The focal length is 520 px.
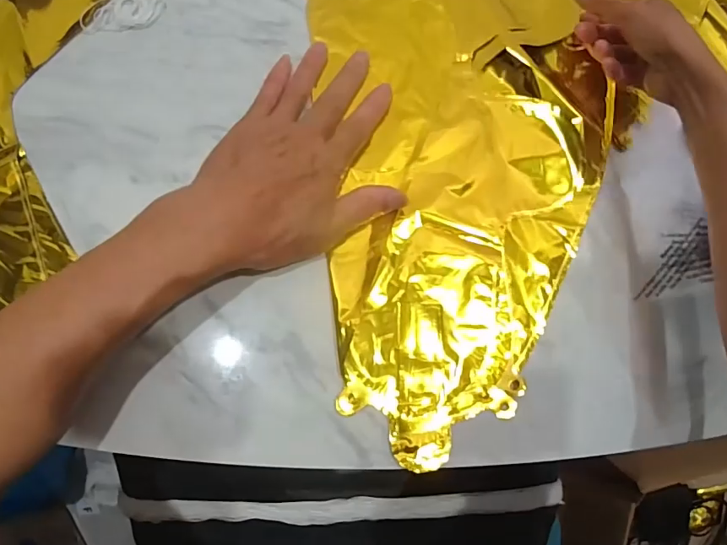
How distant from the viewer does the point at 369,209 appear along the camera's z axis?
34.1 cm

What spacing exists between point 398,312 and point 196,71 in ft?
0.782

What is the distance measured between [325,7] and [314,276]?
223mm

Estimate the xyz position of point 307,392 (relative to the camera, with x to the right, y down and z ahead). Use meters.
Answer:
(-0.035, 0.077, 0.325)

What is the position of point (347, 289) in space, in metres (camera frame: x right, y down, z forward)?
(-0.011, 0.011, 0.341)

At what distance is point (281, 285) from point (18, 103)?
27.4 centimetres

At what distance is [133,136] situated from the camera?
35.2 cm

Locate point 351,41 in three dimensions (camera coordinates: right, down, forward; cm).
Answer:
(-0.7, -18.4, 38.6)

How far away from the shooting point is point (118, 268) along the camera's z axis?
0.256m

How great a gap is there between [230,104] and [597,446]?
37.2 cm

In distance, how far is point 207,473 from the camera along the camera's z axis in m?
0.441

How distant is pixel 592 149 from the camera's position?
38.0 cm

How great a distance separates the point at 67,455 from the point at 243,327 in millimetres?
669

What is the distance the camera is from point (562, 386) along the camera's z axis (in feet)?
1.139

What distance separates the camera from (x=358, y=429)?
325 millimetres

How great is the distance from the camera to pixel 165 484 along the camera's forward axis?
1.436ft

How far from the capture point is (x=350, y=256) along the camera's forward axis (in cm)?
34.9
